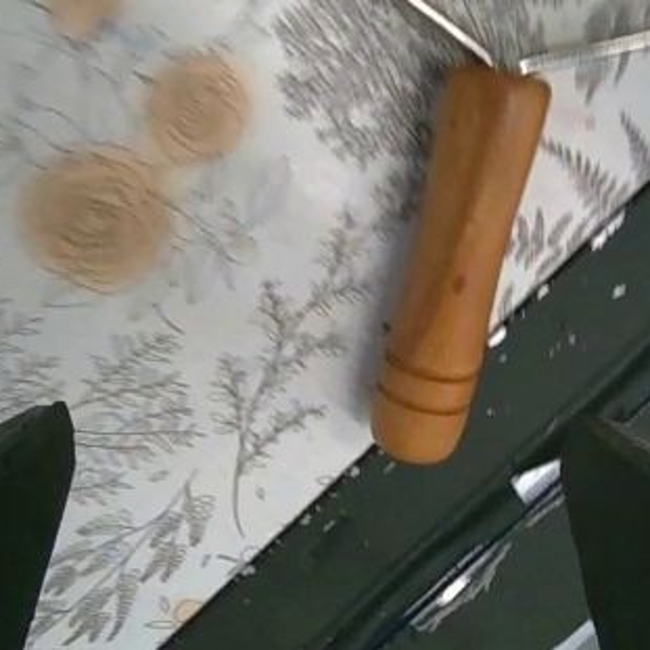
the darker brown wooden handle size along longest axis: 11.4 centimeters
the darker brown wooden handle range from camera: 23.3 centimeters
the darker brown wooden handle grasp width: 2.4 centimeters
